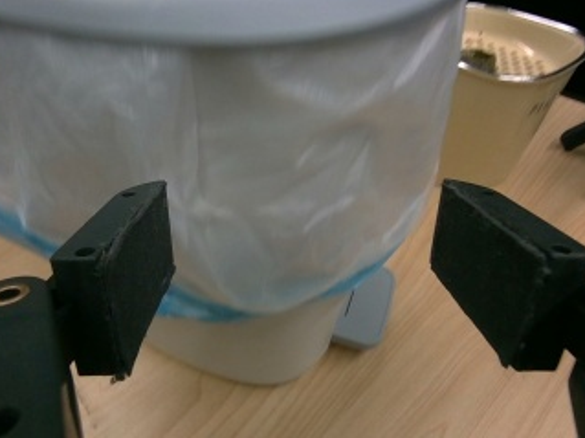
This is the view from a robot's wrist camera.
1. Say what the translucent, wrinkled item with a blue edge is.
It is a plastic bag lining a bin-like container.
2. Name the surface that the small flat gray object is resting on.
A light wooden surface
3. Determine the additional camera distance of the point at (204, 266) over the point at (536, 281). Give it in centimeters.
6.0cm.
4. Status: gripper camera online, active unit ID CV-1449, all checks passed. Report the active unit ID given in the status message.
CV-1449
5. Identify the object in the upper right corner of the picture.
It is a cream-colored cup-like container with a shiny metallic rim.
